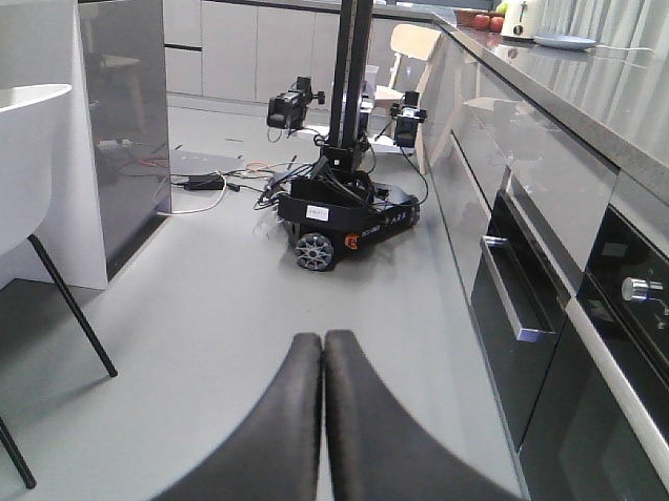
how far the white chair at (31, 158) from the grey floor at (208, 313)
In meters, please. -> 0.83 m.
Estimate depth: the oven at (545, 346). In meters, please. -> 1.04 m.
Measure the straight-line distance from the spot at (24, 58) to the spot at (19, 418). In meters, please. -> 0.94 m.
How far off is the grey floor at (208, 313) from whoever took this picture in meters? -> 1.68 m.
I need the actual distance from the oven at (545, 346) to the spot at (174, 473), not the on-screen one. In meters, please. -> 0.83 m.
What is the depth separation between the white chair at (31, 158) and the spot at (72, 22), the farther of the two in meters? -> 0.38 m.
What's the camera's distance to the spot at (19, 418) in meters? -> 1.25 m.
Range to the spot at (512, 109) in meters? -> 1.35 m.
